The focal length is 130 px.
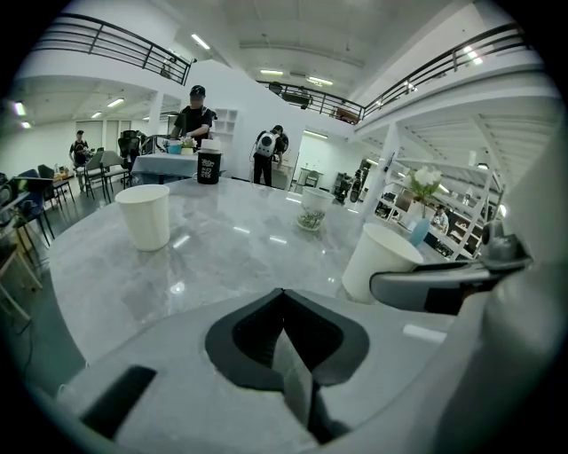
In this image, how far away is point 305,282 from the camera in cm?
16.8

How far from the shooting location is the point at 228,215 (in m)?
0.28

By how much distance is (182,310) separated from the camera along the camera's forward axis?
9.5 centimetres

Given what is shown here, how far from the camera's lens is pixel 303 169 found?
17.677 feet

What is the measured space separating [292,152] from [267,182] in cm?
112.8

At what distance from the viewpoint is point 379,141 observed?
359.8cm

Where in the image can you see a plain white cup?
(145, 216)

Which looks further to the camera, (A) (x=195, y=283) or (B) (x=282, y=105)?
(B) (x=282, y=105)

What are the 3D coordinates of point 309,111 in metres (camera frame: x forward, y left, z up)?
(3.858, -0.894, 3.949)

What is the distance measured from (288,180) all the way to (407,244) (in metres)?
3.34

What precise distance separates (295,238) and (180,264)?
0.20 meters

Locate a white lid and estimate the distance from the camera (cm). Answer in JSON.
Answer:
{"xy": [210, 144], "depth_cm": 39.3}

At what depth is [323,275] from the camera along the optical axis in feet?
0.61

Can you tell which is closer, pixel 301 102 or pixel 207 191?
pixel 207 191

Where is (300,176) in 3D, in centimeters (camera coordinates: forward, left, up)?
(547.9, -70.3, 202.1)

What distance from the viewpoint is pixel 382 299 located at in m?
0.09

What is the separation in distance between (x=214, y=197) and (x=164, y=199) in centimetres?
22.4

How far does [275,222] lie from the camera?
0.30 metres

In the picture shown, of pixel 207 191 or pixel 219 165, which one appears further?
pixel 219 165
